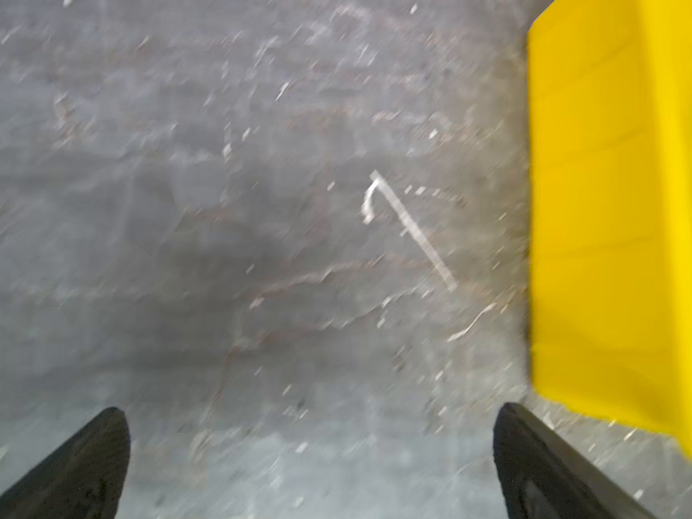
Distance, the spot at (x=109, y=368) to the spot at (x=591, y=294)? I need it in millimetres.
207 millimetres
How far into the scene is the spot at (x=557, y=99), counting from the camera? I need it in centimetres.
21.6 centimetres
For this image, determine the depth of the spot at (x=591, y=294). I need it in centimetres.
18.1 centimetres
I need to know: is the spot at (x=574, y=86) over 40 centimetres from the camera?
No
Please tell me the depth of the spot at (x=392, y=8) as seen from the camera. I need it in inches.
8.7 inches
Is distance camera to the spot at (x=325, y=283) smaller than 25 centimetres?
Yes
